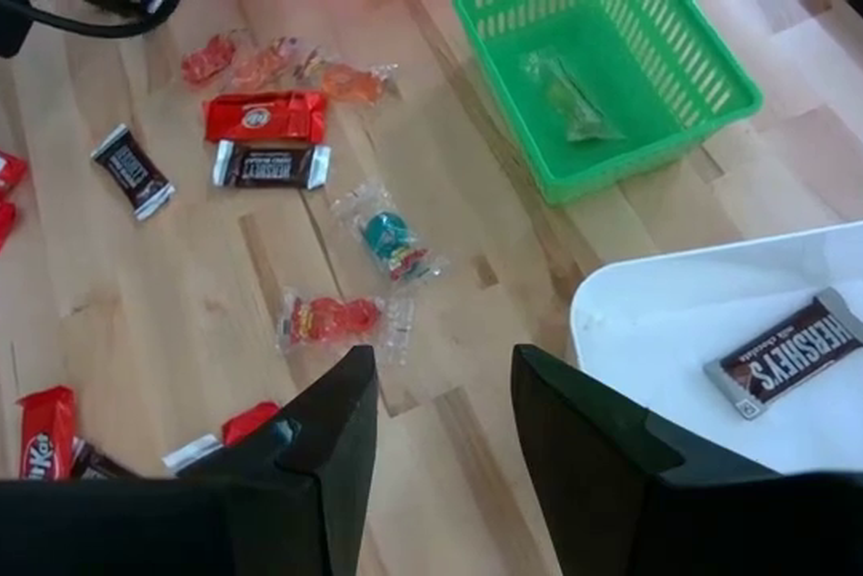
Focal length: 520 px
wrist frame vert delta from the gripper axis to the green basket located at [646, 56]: Up by 7.5 cm.
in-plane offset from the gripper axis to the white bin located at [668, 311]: Right by 12.6 cm, down by 5.3 cm.
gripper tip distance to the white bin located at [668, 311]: 20.7 cm.
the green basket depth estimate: 31.0 cm.
